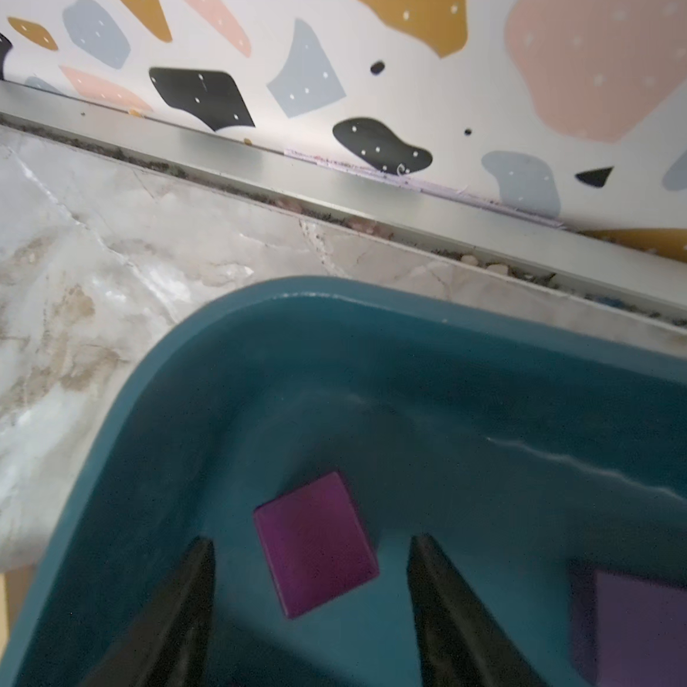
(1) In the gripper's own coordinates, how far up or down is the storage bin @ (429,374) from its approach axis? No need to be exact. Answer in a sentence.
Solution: The gripper should go 2 cm up.
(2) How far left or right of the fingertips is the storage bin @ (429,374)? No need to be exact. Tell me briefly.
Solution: 3 cm right.
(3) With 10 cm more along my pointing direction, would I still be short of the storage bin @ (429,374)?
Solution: No.
